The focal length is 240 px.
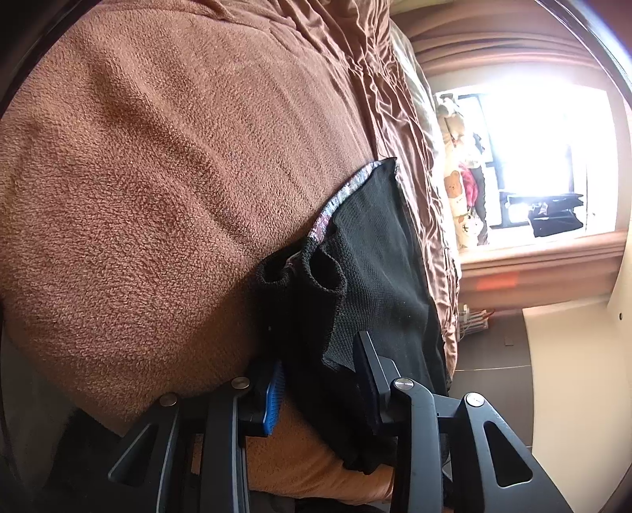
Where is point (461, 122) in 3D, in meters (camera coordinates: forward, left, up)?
(1.168, -0.959, 0.997)

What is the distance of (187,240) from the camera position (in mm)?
79

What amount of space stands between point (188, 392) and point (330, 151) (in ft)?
0.660

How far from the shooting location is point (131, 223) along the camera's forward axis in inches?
2.38

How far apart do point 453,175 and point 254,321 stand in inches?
70.46

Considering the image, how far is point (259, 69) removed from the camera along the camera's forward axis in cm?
12.1

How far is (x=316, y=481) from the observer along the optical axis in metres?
0.123

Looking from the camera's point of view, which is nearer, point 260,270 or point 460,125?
point 260,270

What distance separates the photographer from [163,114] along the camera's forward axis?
0.066 meters

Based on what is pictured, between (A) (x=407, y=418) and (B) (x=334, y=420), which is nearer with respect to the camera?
(A) (x=407, y=418)

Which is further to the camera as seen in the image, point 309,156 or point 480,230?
point 480,230

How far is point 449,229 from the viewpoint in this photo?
48.61 inches

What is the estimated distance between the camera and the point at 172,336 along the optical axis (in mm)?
70

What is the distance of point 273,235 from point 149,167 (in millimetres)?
70

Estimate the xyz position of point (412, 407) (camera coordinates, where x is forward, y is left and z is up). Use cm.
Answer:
(6.1, -2.9, -4.1)

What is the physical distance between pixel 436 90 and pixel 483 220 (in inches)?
43.58

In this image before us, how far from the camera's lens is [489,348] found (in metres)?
1.631
